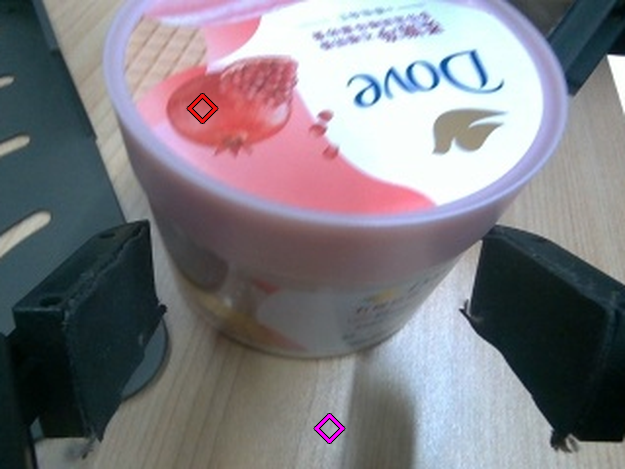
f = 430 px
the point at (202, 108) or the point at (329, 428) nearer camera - the point at (202, 108)
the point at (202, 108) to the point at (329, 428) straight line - 88 millimetres
